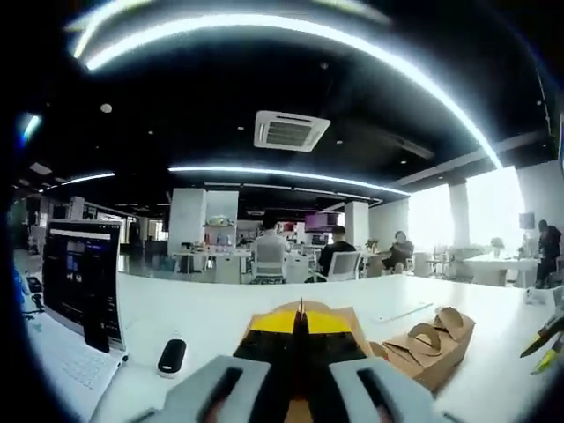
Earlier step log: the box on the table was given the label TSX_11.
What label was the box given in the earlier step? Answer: The box was given the label TSX_11.
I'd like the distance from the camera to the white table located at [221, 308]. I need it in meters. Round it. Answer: 0.6 m
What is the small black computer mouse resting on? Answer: The white table
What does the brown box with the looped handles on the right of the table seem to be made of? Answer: It seems to be made of brown cardboard or kraft paper.
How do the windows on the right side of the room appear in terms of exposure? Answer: They are overexposed and look almost pure white.
